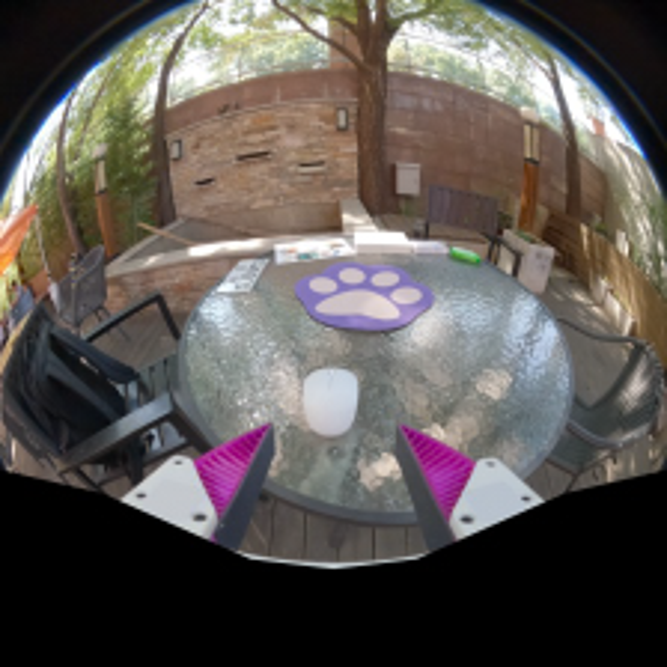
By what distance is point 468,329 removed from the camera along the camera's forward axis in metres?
0.408

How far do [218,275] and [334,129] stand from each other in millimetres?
2412

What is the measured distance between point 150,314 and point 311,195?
2.439 meters

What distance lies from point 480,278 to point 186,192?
4.097 metres

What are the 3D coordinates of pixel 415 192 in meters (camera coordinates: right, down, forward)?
(1.074, -1.859, 2.967)

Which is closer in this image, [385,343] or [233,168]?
[385,343]

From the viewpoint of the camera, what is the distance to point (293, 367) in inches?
14.01

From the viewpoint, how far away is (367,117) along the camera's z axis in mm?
2313

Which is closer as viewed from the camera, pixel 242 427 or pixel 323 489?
pixel 323 489

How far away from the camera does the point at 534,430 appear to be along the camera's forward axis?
0.780 feet

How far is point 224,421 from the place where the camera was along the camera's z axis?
282 mm

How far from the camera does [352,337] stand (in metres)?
0.403

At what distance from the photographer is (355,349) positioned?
38.0 cm

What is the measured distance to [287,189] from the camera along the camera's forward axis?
3.054 metres

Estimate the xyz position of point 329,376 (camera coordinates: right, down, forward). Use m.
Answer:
(-0.006, 0.054, 0.316)

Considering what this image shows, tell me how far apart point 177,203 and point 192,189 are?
1.257ft

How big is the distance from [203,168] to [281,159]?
1178 mm

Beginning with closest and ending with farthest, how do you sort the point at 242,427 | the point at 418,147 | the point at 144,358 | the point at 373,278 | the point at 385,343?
1. the point at 242,427
2. the point at 385,343
3. the point at 373,278
4. the point at 144,358
5. the point at 418,147

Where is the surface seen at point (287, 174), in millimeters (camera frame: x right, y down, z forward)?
(-612, -2075, 2921)

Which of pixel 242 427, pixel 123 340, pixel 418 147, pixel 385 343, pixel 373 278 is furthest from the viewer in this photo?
pixel 418 147

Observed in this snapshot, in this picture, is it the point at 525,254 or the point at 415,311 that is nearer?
the point at 415,311

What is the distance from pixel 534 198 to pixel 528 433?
2895 millimetres

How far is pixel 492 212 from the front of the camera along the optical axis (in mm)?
1298
